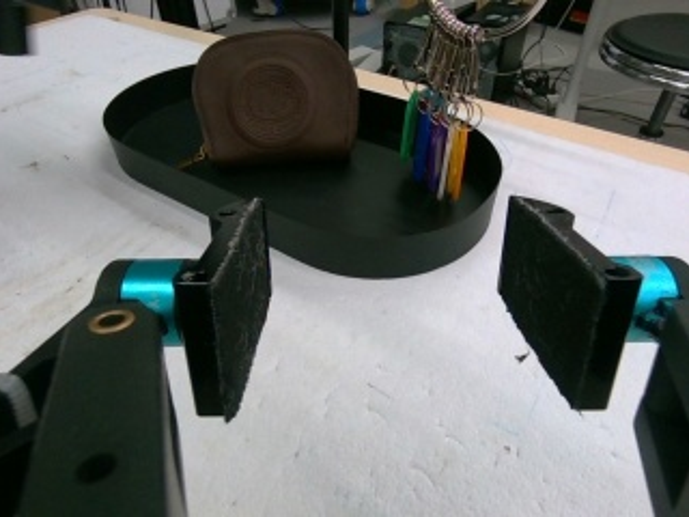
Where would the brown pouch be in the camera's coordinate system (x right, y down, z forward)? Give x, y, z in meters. -0.048, -0.119, 0.306
